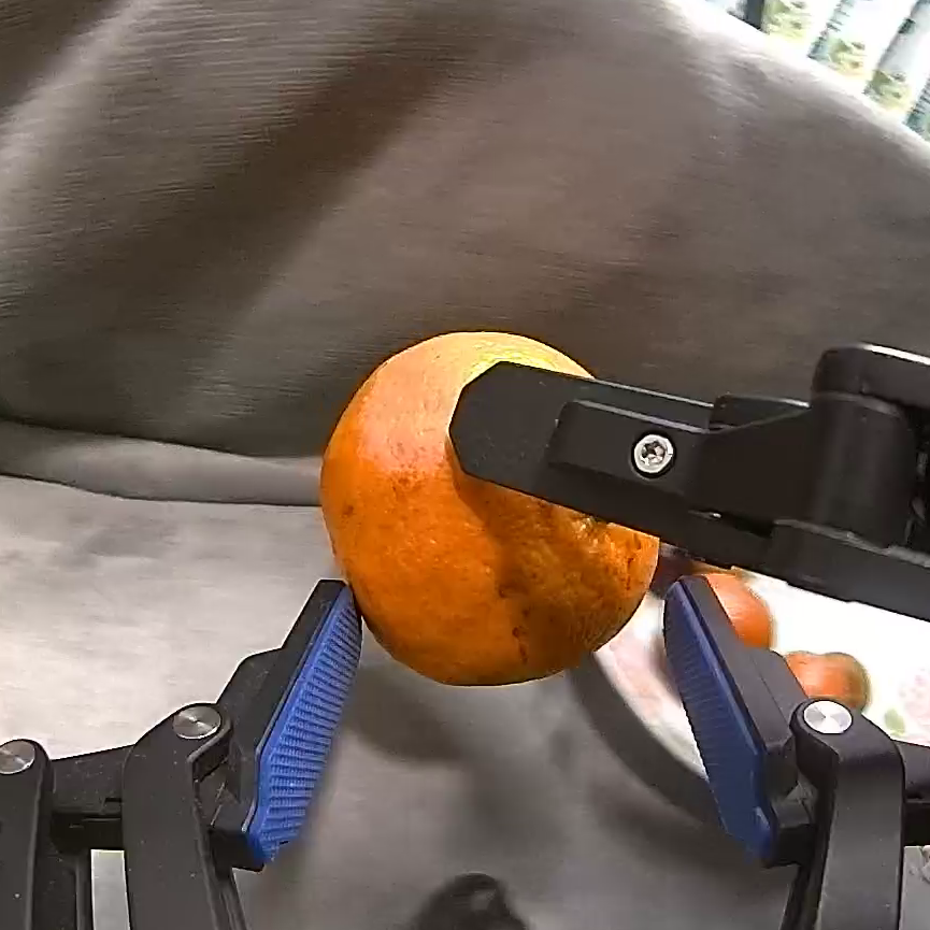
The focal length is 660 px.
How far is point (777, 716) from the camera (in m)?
0.078
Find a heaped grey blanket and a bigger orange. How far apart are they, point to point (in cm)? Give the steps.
Heaped grey blanket: pixel (108, 100), depth ~ 11.5 cm
Bigger orange: pixel (477, 581), depth ~ 10.3 cm
Difference across the image ~ 12.9 cm
Depth difference = 11.5 - 10.3 = 1.2 cm
Distance = sqrt(difference across the image**2 + depth difference**2) = sqrt(12.9**2 + 1.2**2) = 13.0 cm
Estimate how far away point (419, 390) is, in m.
0.116
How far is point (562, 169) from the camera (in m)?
0.175
